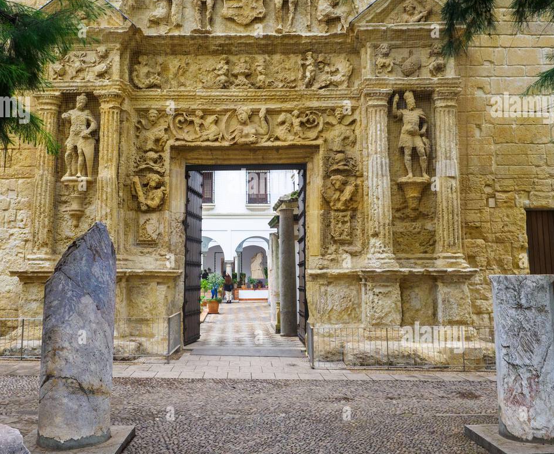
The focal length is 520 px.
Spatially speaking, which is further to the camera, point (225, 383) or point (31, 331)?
point (31, 331)

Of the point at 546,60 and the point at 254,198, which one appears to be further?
the point at 254,198

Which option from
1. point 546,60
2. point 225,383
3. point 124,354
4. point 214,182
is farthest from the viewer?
point 214,182

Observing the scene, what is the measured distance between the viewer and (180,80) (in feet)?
28.4

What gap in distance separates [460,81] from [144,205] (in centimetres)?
550

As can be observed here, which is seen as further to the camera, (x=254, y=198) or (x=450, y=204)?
(x=254, y=198)

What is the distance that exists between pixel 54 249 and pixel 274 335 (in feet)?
17.7

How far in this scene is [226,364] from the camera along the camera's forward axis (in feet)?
24.8

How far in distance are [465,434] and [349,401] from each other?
1.44 meters

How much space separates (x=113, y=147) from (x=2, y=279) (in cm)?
301

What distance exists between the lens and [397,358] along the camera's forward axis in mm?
7450

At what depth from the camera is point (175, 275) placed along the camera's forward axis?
325 inches

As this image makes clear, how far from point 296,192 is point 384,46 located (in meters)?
4.38

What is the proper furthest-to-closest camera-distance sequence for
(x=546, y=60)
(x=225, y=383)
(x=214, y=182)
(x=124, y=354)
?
(x=214, y=182)
(x=546, y=60)
(x=124, y=354)
(x=225, y=383)

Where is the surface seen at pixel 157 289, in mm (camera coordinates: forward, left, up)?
(8159, 1872, -977)

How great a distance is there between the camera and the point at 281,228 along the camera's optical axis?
12282mm

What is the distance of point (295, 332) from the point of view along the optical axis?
11520 mm

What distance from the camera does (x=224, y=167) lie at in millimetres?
9143

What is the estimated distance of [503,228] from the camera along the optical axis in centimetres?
875

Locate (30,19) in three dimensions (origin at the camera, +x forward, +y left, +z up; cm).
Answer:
(432, 209, 176)

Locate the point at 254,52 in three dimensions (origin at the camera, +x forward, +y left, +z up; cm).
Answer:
(865, 38, 293)

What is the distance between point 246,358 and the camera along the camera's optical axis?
26.9ft

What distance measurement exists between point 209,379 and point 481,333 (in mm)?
4397
